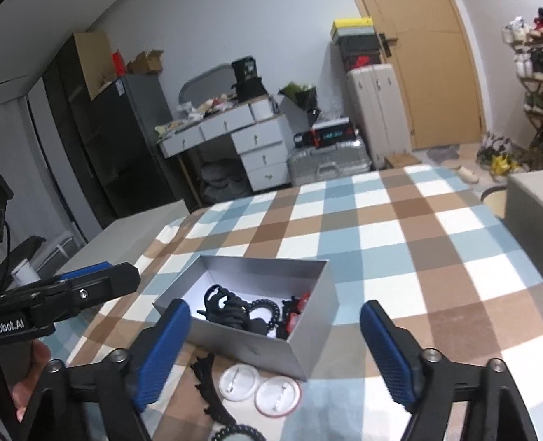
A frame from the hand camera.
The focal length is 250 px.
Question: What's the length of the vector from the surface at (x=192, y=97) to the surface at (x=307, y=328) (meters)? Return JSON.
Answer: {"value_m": 2.27}

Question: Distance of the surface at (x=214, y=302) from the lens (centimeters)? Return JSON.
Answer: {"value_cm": 27}

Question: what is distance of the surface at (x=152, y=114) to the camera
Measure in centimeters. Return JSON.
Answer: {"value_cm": 189}

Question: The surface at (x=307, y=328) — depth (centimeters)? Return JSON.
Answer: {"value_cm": 19}

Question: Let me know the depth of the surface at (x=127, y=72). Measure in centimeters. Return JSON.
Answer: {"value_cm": 186}

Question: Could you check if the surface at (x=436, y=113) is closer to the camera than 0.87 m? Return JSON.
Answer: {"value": false}

